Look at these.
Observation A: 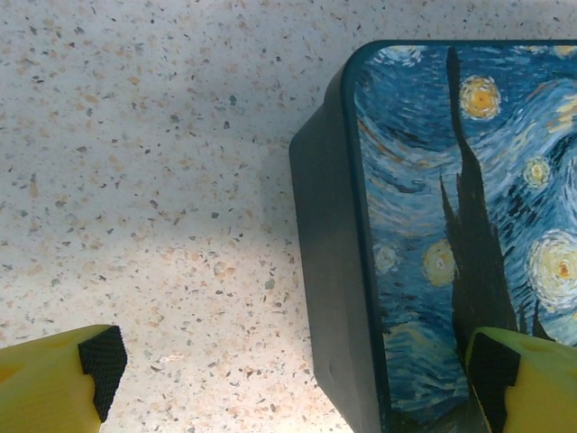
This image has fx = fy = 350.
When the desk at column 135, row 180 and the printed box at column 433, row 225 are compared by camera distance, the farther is the desk.
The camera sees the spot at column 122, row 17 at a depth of 149 mm.
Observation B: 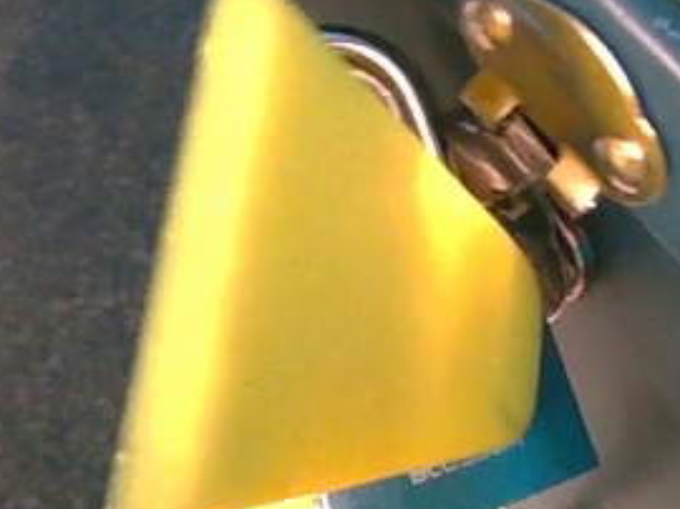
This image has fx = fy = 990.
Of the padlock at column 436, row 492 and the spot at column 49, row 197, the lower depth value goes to the spot at column 49, row 197.
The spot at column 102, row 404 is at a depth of 53 mm.
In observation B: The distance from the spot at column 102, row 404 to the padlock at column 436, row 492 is 37 mm.
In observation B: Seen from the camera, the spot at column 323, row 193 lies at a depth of 60 mm.
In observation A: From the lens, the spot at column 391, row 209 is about 90 mm away.
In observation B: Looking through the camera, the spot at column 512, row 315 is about 76 mm away.
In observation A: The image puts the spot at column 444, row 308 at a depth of 92 mm.
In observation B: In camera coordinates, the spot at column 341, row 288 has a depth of 61 mm.
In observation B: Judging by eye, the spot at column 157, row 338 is 54 mm from the camera.
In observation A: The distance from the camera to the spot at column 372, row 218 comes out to 89 mm.
